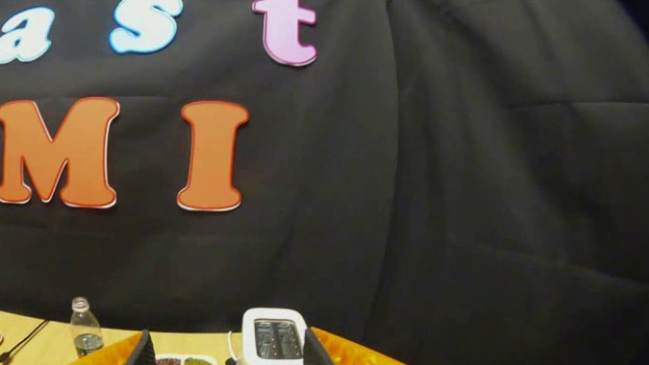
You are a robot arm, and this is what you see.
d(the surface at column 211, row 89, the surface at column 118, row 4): 411 millimetres.
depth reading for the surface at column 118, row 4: 567 millimetres.
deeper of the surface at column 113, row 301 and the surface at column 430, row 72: The surface at column 430, row 72.
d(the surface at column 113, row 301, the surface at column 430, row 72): 1191 millimetres.
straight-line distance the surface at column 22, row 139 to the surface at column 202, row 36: 575 millimetres.
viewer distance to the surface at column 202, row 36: 672 millimetres.
